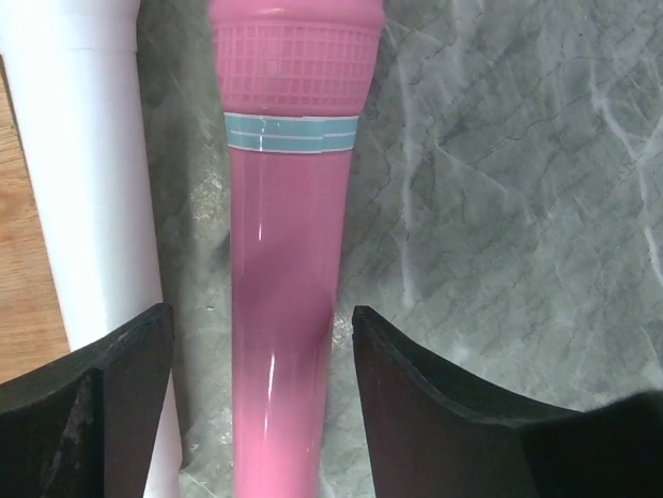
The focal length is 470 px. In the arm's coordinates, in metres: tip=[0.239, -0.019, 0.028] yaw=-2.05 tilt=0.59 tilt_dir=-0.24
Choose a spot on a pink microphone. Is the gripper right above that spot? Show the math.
Pink microphone: pixel (294, 45)
Where the gripper would land: (261, 313)
Error right in the image ≈ 0.014 m
Error up in the image ≈ 0.076 m
Image right, in the arm's axes = (cos(yaw), sin(yaw)) = (cos(-2.05), sin(-2.05)) = (-0.461, -0.887)
Image up, in the arm's axes = (-sin(yaw), cos(yaw)) = (0.887, -0.461)
Move = error right * image right + error up * image up = 0.014 * (-0.461, -0.887) + 0.076 * (0.887, -0.461) = (0.061, -0.047) m
Target = tip + move = (0.239, -0.019) + (0.061, -0.047) = (0.300, -0.066) m
Distance to move = sqrt(0.061^2 + (-0.047)^2) = 0.077 m
Lined up (within 0.02 m)? 0.077 >= 0.02, so no
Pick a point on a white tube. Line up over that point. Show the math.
White tube: pixel (64, 38)
Where the gripper would land: (261, 313)
Error right in the image ≈ -0.046 m
Error up in the image ≈ 0.080 m
Image right, in the arm's axes = (cos(yaw), sin(yaw)) = (cos(-2.05), sin(-2.05)) = (-0.461, -0.887)
Image up, in the arm's axes = (-sin(yaw), cos(yaw)) = (0.887, -0.461)
Move = error right * image right + error up * image up = -0.046 * (-0.461, -0.887) + 0.080 * (0.887, -0.461) = (0.092, 0.004) m
Target = tip + move = (0.239, -0.019) + (0.092, 0.004) = (0.331, -0.015) m
Distance to move = sqrt(0.092^2 + 0.004^2) = 0.092 m
Lined up before the move (within 0.02 m)? 0.092 >= 0.02, so no
